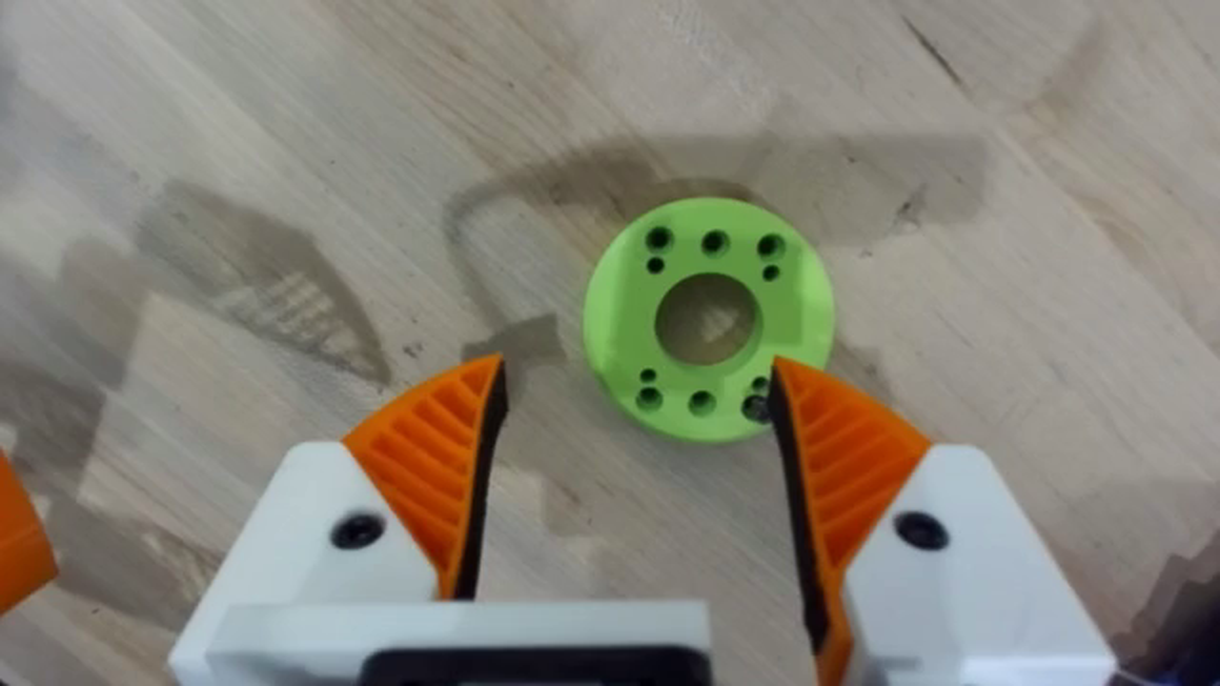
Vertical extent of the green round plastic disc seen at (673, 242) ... 2.1 cm
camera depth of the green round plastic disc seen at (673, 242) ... 24.2 cm
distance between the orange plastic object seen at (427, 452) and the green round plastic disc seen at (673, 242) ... 14.6 cm
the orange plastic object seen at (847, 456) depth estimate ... 11.5 cm
